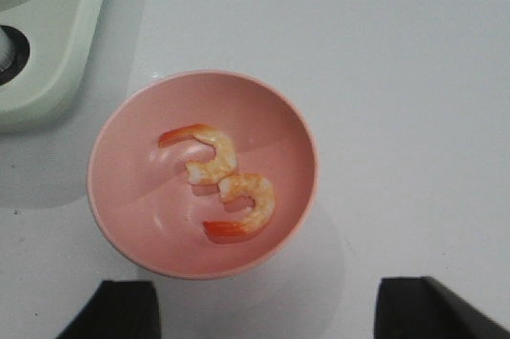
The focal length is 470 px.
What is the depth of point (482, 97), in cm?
36.1
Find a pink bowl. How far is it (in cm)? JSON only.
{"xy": [149, 211], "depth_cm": 31.0}
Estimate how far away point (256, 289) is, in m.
0.31
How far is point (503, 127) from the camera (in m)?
0.35
